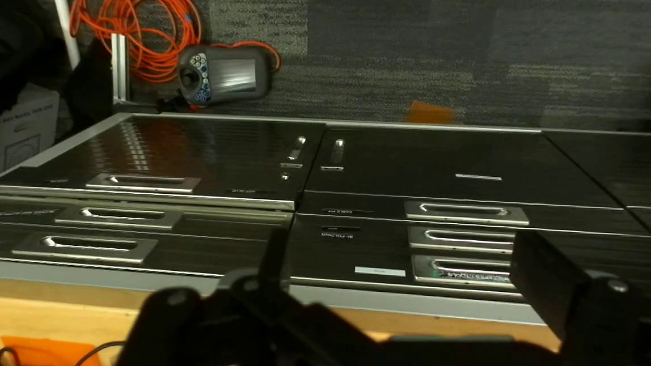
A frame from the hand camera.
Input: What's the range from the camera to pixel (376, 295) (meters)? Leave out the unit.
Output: 0.527
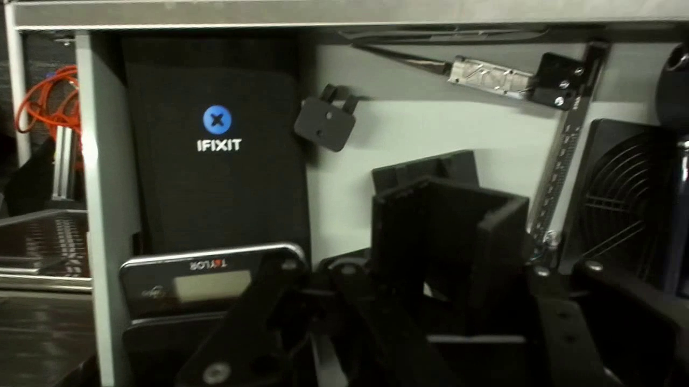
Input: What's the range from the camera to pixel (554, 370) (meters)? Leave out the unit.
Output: 0.075
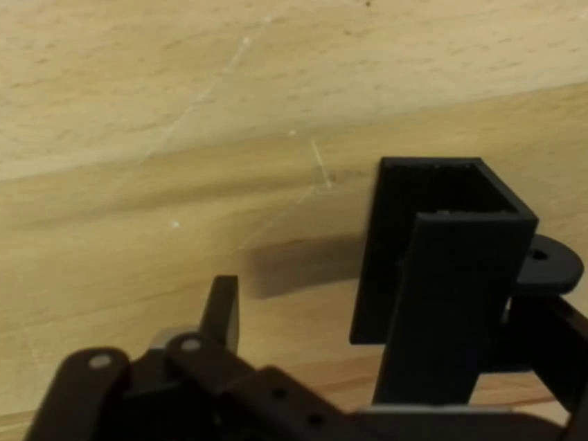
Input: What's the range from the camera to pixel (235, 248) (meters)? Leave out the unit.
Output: 0.161
